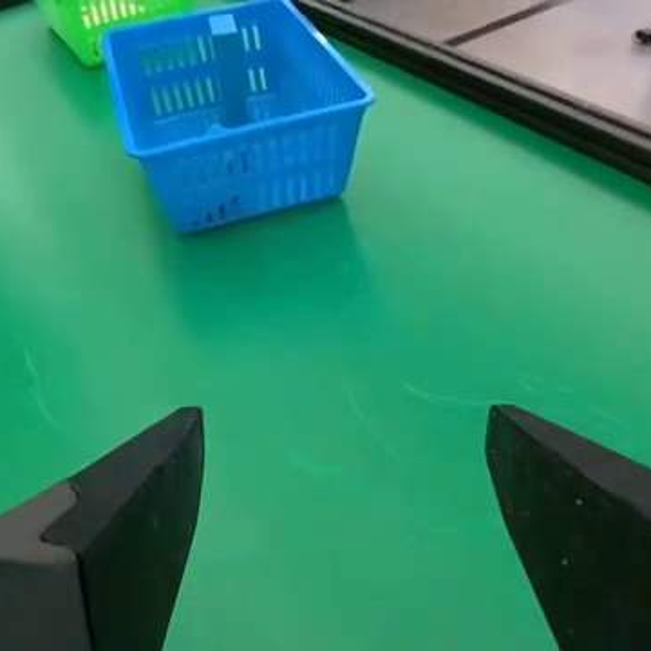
### To line the hand up with the blue block at (225, 29), how far left or right, and how far up or down?
Slide 0.043 m to the left and 0.096 m up.

### Depth of the blue block at (225, 29) from the viewer?
That's 0.311 m.

